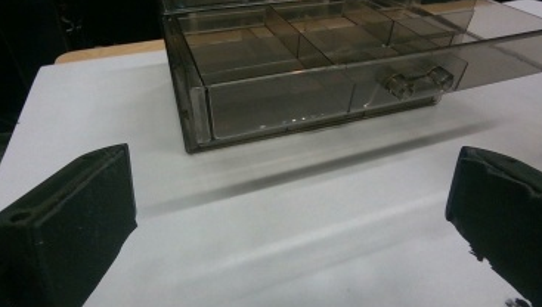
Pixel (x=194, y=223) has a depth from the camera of 0.20 metres.
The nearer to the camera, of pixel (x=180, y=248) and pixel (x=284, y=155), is pixel (x=180, y=248).
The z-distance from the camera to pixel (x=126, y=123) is 0.28 metres.
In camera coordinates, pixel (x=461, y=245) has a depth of 0.19 metres.
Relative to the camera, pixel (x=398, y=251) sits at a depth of 0.19 metres.
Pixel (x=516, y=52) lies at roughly 0.19 metres from the camera.
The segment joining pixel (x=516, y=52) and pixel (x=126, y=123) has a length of 0.29 metres.
